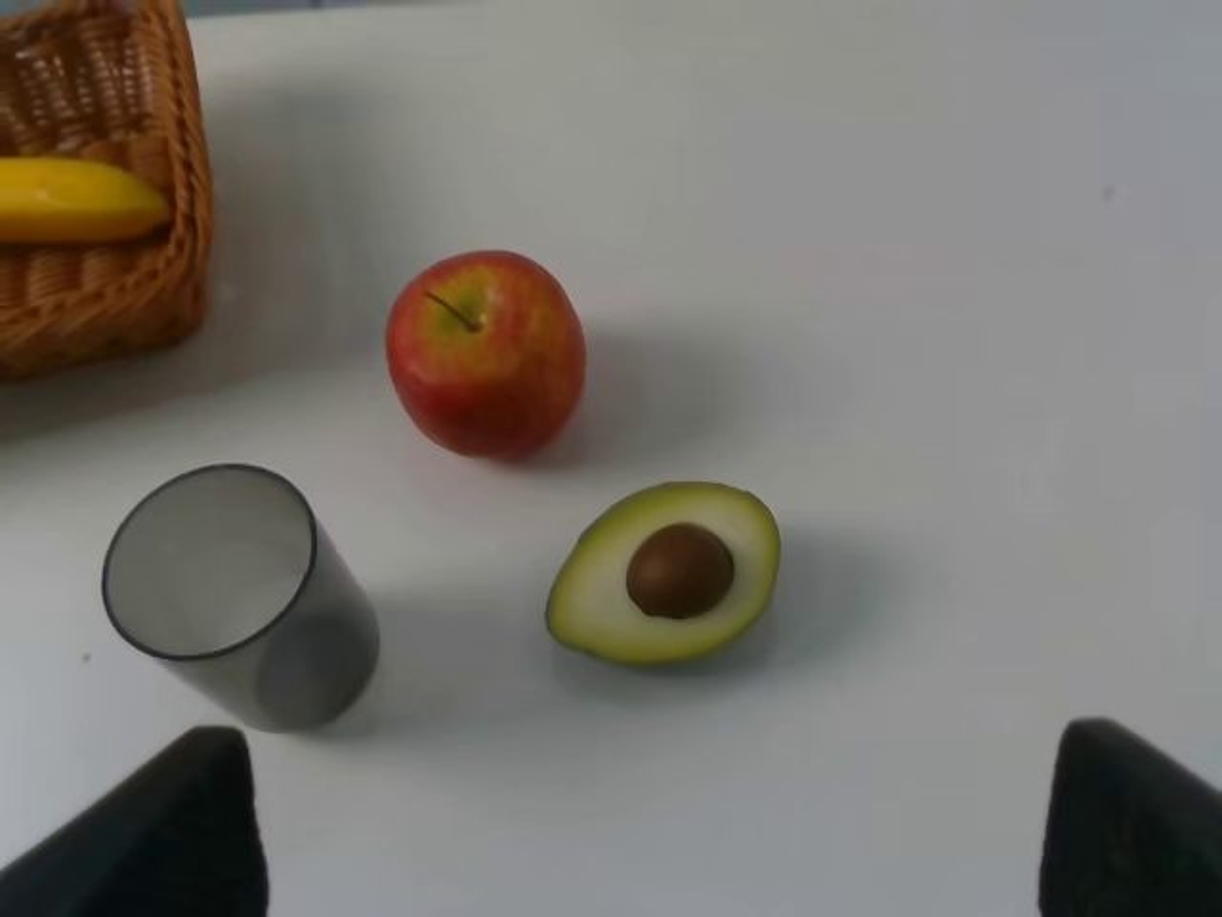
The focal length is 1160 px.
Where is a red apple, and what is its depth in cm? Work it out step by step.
Location: (485, 354)
Edge pixels: (485, 251), (485, 457)
Size in pixels = 457 - 251 = 206 px
True size ≈ 8.3 cm
Distance = focal length · true size / size in pixels = 1160 · 8.3 / 206 = 46.7 cm
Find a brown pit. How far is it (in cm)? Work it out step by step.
Location: (667, 574)
Edge pixels: (627, 571), (734, 571)
Size in pixels = 734 - 627 = 107 px
True size ≈ 3.9 cm
Distance = focal length · true size / size in pixels = 1160 · 3.9 / 107 = 42.3 cm
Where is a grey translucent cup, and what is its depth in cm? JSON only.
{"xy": [237, 593], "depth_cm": 44.1}
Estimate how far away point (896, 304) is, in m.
0.527
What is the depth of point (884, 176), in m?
0.565
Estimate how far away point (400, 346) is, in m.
0.456
